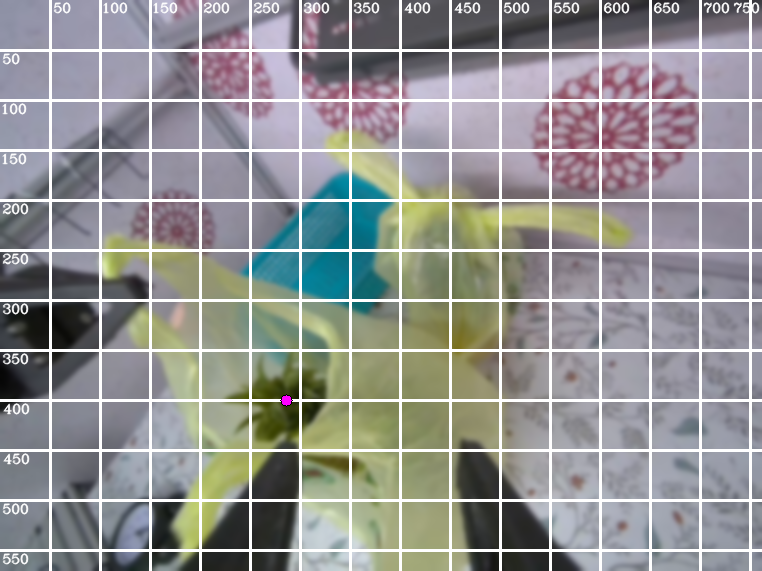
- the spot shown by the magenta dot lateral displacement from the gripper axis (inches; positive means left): 3.9
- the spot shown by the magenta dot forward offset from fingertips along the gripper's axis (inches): 7.2
